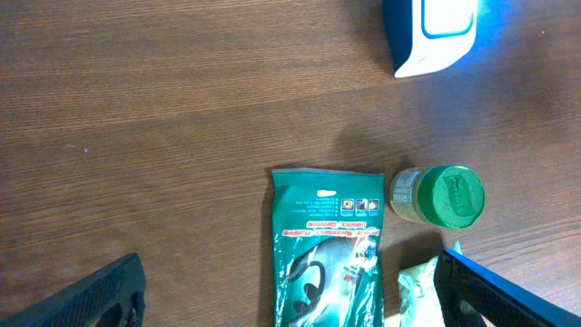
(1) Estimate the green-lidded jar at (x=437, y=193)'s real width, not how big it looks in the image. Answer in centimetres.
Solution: It measures about 6.2cm.
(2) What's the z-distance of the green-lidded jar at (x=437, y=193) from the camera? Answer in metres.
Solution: Roughly 0.300m.
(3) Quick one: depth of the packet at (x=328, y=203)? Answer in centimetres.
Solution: Estimated at 34.0cm.
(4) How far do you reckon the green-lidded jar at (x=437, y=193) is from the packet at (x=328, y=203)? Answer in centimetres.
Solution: 11.5cm or so.
